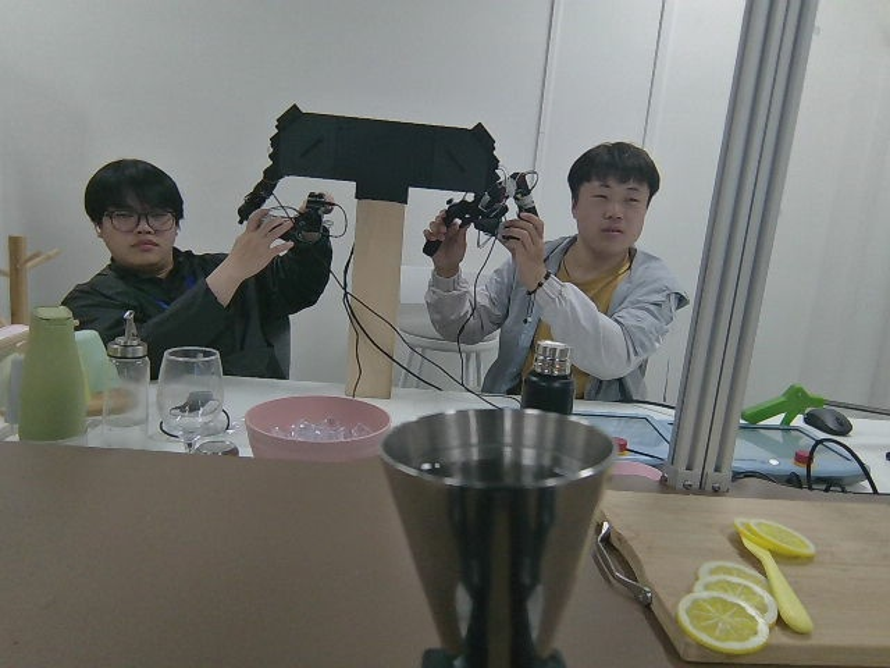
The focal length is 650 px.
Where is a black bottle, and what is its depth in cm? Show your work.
Location: (548, 388)
Opposite edges: (530, 373), (573, 380)
Size in the image = sqrt((573 - 530)^2 + (380 - 373)^2) = 44 px
Real size ≈ 5.7 cm
Depth = focal length * real size / size in the image = 650 * 5.7 / 44 = 84.2 cm
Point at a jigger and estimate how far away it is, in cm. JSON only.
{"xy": [495, 487], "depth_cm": 14.0}
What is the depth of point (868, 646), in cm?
44.0
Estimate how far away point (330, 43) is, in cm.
240.7
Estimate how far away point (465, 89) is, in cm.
247.9
